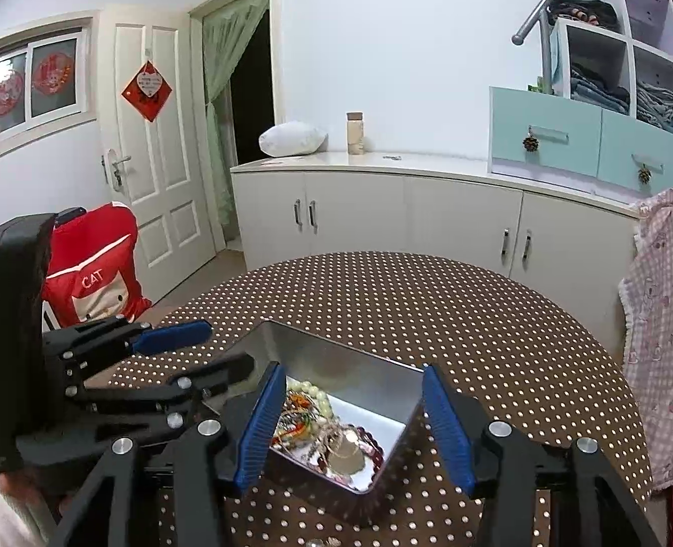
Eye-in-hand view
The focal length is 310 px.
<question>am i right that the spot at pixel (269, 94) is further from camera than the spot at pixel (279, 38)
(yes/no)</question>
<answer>Yes</answer>
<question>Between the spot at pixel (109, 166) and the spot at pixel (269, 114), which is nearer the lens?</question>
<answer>The spot at pixel (109, 166)</answer>
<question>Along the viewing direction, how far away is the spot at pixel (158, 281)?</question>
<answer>Approximately 179 centimetres</answer>
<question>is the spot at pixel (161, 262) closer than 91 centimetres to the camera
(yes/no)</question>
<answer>No</answer>
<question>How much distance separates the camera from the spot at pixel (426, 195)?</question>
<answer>Approximately 91 centimetres</answer>
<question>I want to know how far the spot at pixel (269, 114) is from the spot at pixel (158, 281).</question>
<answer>Approximately 136 centimetres</answer>
